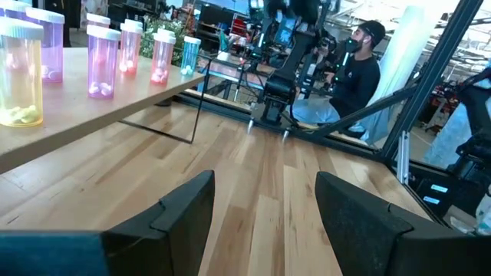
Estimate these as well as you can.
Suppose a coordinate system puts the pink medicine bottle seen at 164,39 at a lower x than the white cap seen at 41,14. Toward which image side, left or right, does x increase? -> Left
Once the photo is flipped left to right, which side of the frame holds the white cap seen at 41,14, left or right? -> Right
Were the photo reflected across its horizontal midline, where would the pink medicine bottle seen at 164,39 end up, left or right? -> Left
